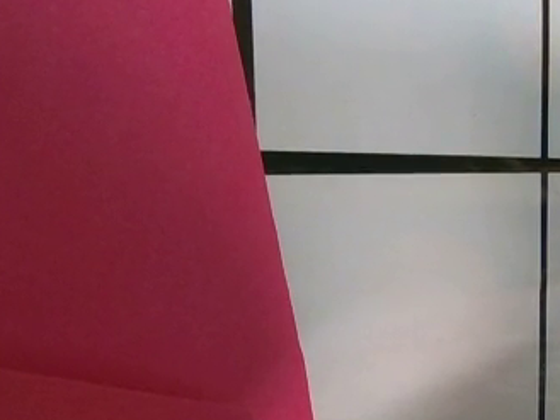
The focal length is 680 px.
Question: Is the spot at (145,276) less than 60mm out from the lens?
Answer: No

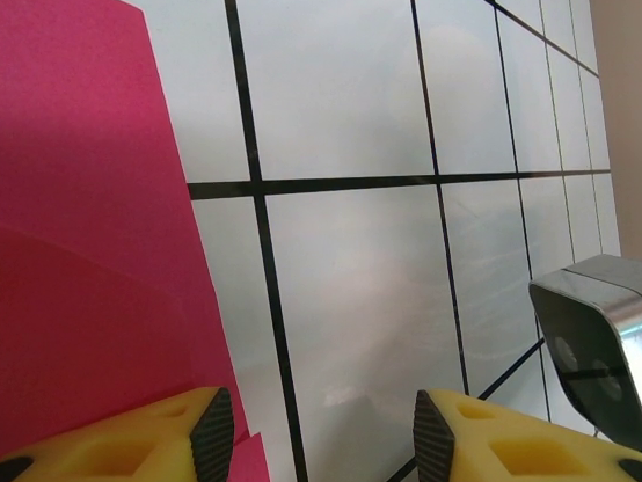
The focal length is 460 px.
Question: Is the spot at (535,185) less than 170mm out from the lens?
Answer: No

